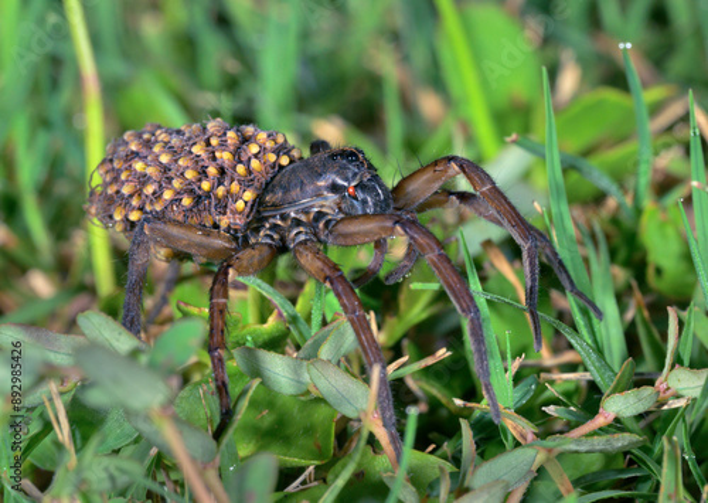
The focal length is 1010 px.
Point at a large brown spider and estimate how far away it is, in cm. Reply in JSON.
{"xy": [298, 217], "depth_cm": 9.2}
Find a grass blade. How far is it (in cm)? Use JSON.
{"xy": [562, 213], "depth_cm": 8.7}
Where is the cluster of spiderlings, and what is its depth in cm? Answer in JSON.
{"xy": [187, 173], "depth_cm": 9.1}
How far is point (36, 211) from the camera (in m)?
0.116
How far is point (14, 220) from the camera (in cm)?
11.7
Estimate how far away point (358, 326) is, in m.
0.075
